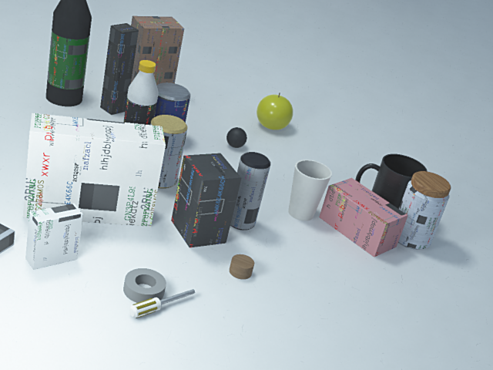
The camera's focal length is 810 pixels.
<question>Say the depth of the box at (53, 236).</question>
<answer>1.21 meters</answer>
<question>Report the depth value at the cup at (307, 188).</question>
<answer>1.45 meters</answer>
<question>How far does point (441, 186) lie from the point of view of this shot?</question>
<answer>1.44 meters</answer>
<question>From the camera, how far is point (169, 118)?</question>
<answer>1.46 meters</answer>
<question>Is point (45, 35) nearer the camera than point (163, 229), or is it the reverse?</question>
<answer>Point (163, 229)</answer>
